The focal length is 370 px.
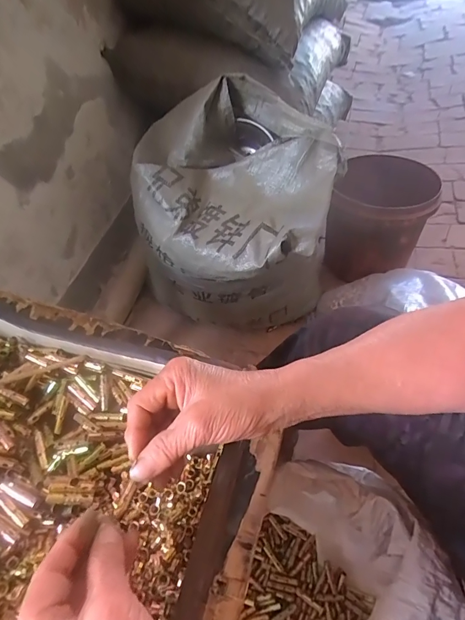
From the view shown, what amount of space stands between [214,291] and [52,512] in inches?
20.16

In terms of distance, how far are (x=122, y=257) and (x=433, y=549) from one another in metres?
0.932

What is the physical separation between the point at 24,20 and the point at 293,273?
2.179ft

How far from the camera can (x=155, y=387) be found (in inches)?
11.22

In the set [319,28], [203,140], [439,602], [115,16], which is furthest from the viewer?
[319,28]

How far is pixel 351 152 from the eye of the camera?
1.596 metres

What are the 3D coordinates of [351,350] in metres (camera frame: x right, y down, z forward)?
(0.099, 0.034, 0.310)

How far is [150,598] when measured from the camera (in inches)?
11.31

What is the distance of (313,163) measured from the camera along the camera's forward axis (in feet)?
1.955

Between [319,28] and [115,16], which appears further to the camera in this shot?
[319,28]

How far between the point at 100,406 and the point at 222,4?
0.784 metres

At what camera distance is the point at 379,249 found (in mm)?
936

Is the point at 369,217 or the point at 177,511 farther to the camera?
the point at 369,217

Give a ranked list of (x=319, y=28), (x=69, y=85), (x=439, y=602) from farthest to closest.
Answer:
(x=319, y=28) → (x=69, y=85) → (x=439, y=602)

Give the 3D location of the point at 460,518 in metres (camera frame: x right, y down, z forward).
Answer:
(0.232, 0.213, 0.378)

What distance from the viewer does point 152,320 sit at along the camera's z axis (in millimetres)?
1096

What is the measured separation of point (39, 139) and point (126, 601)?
0.775 metres

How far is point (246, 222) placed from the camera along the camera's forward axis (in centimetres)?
61.6

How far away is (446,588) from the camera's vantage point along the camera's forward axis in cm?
41.3

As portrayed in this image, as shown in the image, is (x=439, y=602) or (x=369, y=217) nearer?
(x=439, y=602)

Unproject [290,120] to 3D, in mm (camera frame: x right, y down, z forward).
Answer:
(97, -317, 619)

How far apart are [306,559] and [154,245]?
23.11 inches

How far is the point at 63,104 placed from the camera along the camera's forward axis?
749 mm
